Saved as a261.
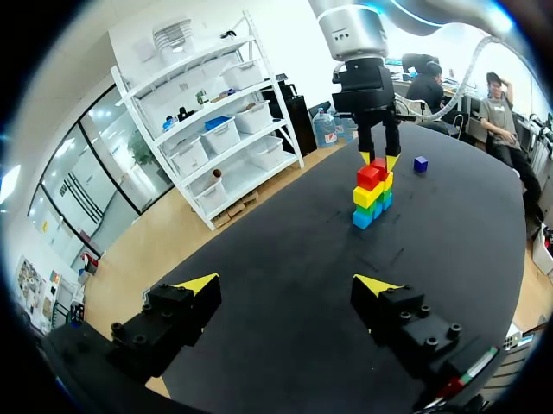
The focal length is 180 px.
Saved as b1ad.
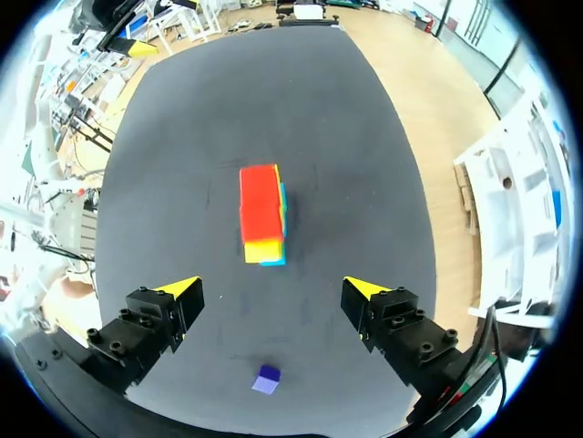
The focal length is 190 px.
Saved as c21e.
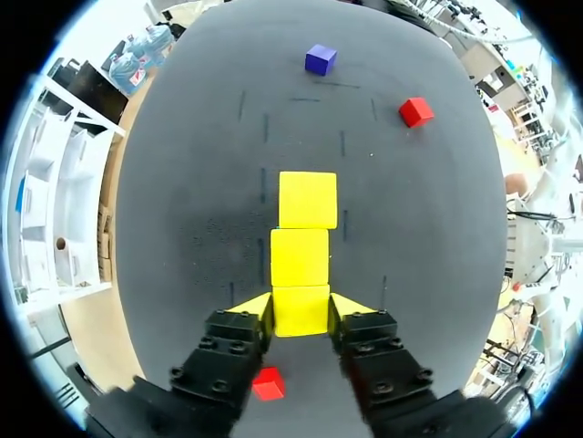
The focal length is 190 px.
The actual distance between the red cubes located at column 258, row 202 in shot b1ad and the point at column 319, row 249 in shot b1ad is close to 137 mm.
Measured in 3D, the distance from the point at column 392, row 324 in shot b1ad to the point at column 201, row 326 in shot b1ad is 280 mm.
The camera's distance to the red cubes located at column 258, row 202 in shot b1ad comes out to 149 mm.
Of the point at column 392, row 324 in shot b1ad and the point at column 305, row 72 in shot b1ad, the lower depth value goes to the point at column 392, row 324 in shot b1ad.
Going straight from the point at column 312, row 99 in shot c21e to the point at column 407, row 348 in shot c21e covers 344 mm.
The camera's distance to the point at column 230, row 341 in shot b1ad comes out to 234 mm.
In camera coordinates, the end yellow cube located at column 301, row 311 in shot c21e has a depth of 97 mm.
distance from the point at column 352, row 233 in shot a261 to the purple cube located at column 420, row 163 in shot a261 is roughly 290 mm
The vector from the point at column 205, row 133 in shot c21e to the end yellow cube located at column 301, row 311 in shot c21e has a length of 208 mm.
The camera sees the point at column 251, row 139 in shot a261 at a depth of 1443 mm.
